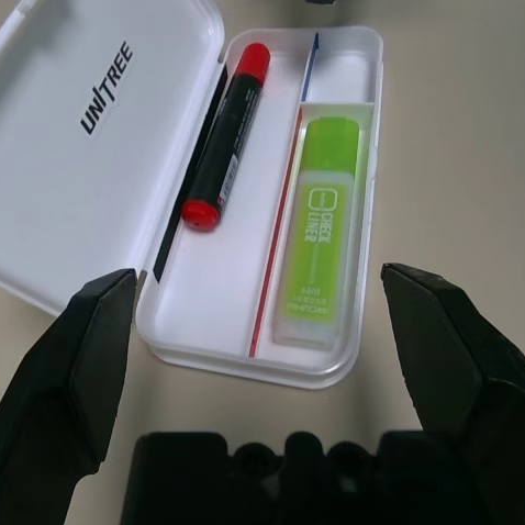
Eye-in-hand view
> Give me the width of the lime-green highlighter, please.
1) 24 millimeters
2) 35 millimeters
1) 24 millimeters
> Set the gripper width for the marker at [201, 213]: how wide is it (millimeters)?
17 millimeters
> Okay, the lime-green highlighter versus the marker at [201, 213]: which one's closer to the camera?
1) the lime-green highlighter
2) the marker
1) the lime-green highlighter
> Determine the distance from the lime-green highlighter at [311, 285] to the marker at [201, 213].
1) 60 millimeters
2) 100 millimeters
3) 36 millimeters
1) 60 millimeters
